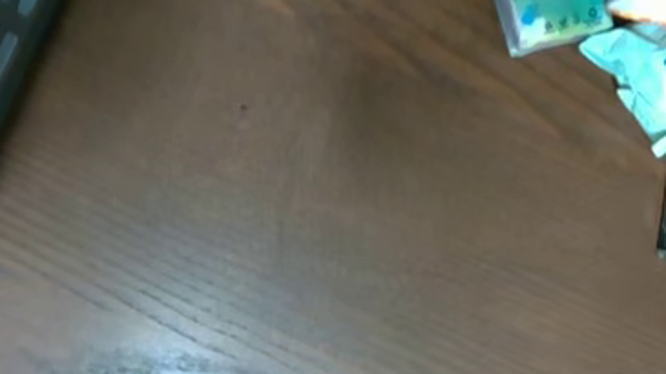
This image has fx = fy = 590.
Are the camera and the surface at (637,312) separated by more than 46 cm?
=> no
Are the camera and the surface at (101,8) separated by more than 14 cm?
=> yes
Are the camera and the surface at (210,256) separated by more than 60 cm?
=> no
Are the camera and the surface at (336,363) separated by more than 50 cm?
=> no
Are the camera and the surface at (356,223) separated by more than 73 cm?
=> no
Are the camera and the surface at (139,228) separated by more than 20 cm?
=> yes
